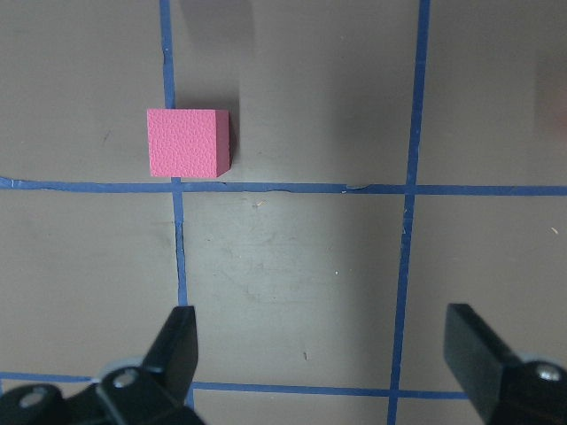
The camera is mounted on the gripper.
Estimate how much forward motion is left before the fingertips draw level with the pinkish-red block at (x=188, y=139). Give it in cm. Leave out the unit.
21.2
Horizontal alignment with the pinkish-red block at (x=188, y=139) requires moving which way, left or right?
left
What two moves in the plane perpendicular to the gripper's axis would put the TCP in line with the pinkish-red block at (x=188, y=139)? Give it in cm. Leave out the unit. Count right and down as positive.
(-10.5, -5.8)
